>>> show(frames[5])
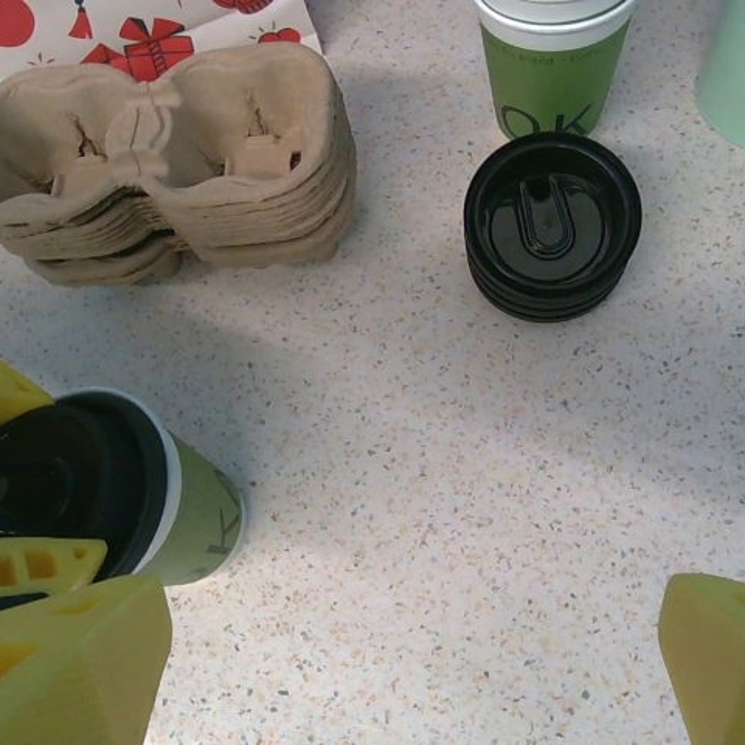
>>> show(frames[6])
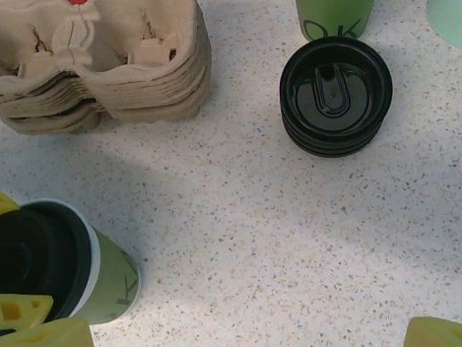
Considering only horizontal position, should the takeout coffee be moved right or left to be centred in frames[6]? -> right
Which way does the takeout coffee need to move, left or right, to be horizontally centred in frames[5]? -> right
